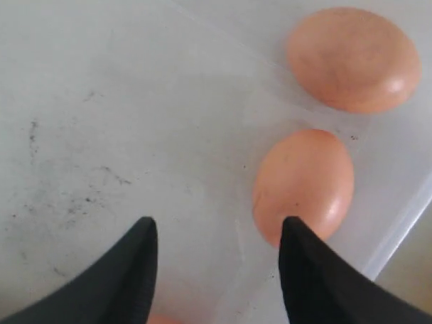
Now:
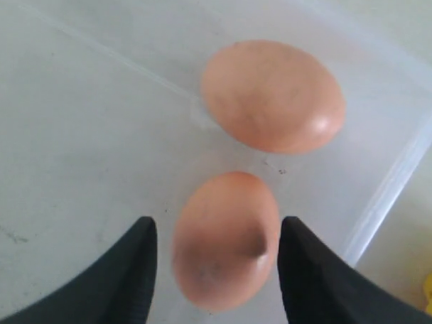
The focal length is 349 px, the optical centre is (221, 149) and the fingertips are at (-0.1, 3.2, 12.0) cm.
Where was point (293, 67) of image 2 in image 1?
[373, 29]
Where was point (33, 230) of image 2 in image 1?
[134, 175]
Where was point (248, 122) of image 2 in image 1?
[328, 78]
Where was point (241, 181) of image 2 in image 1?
[318, 138]
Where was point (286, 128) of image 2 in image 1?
[365, 85]
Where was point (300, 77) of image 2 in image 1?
[380, 38]
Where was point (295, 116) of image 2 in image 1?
[374, 73]
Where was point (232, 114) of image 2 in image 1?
[315, 70]
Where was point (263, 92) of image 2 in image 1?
[346, 49]
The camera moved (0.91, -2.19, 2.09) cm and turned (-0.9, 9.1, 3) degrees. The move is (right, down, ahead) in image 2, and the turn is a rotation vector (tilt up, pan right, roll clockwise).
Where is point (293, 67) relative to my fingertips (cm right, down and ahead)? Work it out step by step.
In image 1: (373, 29)
Lens distortion: small
With the camera's turn undone = (373, 29) rotated by (0.9, -9.1, -3) degrees = (305, 23)
Parallax in y = 23 - 67 = -44 px
Pixels from centre = 23 - 149 = -126 px
Depth = (focal length * move down - pixels from centre * move ahead) / parallax = (349 * (-2.19) - (-126) * 2.09) / (-44) = (-764.31 - (-263.34)) / (-44) = -500.97 / (-44) = 11.4 cm
Right of the camera = (x - centre x) * depth / focal length = (293 - 221) * 11.4 / 349 = 2.4 cm
Down from the camera = (y - centre y) * depth / focal length = (67 - 149) * 11.4 / 349 = -2.7 cm
From the fingertips = (right, down, depth) - fingertips = (2.4, -2.7, 11.4) - (-0.1, 3.2, 12.0) = (2.5, -5.9, -0.6) cm
Between the fingers? no
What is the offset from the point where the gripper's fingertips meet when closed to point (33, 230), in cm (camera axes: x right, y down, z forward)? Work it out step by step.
In image 1: (134, 175)
Lens distortion: small
With the camera's turn undone = (134, 175) rotated by (0.9, -9.1, -3) degrees = (74, 177)
Parallax in y = 177 - 230 = -53 px
Pixels from centre = 177 - 149 = 28 px
Depth = (focal length * move down - pixels from centre * move ahead) / parallax = (349 * (-2.19) - 28 * 2.09) / (-53) = (-764.31 - 58.52) / (-53) = -822.83 / (-53) = 15.5 cm
Right of the camera = (x - centre x) * depth / focal length = (33 - 221) * 15.5 / 349 = -8.3 cm
Down from the camera = (y - centre y) * depth / focal length = (230 - 149) * 15.5 / 349 = 3.6 cm
From the fingertips = (right, down, depth) - fingertips = (-8.3, 3.6, 15.5) - (-0.1, 3.2, 12.0) = (-8.2, 0.4, 3.5) cm
Between the fingers? no
